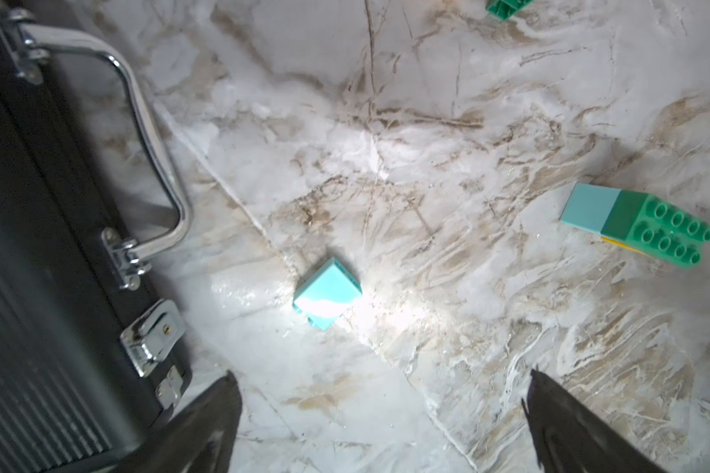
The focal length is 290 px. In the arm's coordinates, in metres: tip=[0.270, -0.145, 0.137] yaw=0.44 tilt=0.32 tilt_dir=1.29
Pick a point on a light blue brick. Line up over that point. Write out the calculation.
Light blue brick: at (328, 291)
Going straight down, the gripper lands at: (346, 256)
Gap right in the picture: about -0.015 m
Gap up in the picture: about -0.018 m
Picture right, in the arm's axes = (cos(yaw), sin(yaw)) = (cos(0.44), sin(0.44)) = (0.905, 0.426)
Picture up, in the arm's axes = (-sin(yaw), cos(yaw)) = (-0.426, 0.905)
Move = gap right * picture right + gap up * picture up = -0.015 * (0.905, 0.426) + (-0.018) * (-0.426, 0.905) = (-0.006, -0.023) m
Goal = tip + move = (0.270, -0.145) + (-0.006, -0.023) = (0.264, -0.168) m
Distance to move = sqrt((-0.006)^2 + (-0.023)^2) = 0.024 m
Lined up before the move (within 0.02 m)? 0.024 >= 0.02, so no
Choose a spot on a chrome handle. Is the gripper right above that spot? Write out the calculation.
Chrome handle: at (153, 144)
Going straight down, the gripper lands at: (346, 256)
Gap right in the picture: about -0.115 m
Gap up in the picture: about 0.076 m
Picture right, in the arm's axes = (cos(yaw), sin(yaw)) = (cos(0.44), sin(0.44)) = (0.905, 0.426)
Picture up, in the arm's axes = (-sin(yaw), cos(yaw)) = (-0.426, 0.905)
Move = gap right * picture right + gap up * picture up = -0.115 * (0.905, 0.426) + 0.076 * (-0.426, 0.905) = (-0.136, 0.020) m
Goal = tip + move = (0.270, -0.145) + (-0.136, 0.020) = (0.134, -0.125) m
Distance to move = sqrt((-0.136)^2 + 0.020^2) = 0.137 m
Lined up (within 0.02 m)? 0.137 >= 0.02, so no
